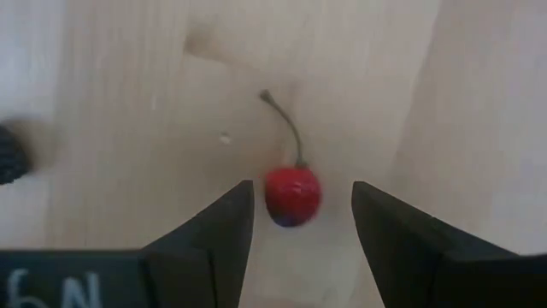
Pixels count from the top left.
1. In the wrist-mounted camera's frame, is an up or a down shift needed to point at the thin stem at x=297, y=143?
To point right at the thin stem at x=297, y=143, the image-frame shift for the gripper is up.
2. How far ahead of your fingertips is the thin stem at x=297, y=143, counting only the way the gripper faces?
Along where the gripper points, the separation between its tips and the thin stem at x=297, y=143 is 12 mm.
